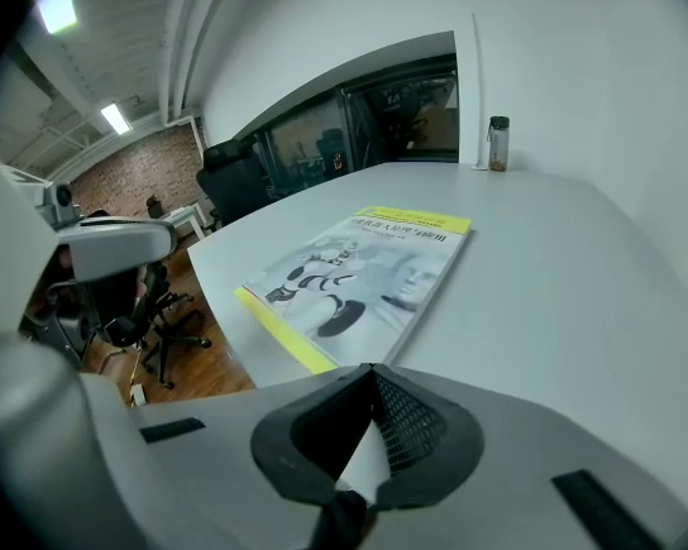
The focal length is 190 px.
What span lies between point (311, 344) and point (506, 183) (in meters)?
0.592

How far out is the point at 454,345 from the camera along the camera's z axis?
0.378 feet

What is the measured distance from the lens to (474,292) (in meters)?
0.144

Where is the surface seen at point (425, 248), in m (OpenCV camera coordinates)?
(0.089, -0.029, 0.197)

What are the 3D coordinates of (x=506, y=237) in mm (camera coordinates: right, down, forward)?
(212, -51, 197)

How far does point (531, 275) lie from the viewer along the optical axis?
0.454ft

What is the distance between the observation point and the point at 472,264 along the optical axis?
174 mm

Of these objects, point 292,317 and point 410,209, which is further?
point 410,209

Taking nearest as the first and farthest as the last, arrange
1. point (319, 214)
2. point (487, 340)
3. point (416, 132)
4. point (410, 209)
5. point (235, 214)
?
point (487, 340), point (410, 209), point (319, 214), point (416, 132), point (235, 214)

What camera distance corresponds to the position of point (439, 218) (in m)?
0.247

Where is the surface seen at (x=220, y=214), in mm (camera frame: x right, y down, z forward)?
(-984, -472, 1383)

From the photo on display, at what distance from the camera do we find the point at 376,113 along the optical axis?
1.262 metres

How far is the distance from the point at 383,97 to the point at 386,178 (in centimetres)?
115.9

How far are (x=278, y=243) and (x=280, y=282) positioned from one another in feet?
0.460

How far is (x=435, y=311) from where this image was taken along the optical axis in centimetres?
14.3

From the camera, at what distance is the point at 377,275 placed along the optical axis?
17.9cm

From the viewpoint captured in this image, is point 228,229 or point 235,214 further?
point 235,214

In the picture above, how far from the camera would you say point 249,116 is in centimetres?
156.0

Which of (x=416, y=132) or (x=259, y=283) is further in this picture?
(x=416, y=132)

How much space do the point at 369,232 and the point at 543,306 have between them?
0.212m

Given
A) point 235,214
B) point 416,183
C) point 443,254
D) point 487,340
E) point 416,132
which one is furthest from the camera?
point 235,214

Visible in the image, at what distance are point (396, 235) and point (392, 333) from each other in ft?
0.463

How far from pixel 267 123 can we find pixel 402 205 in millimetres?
2403
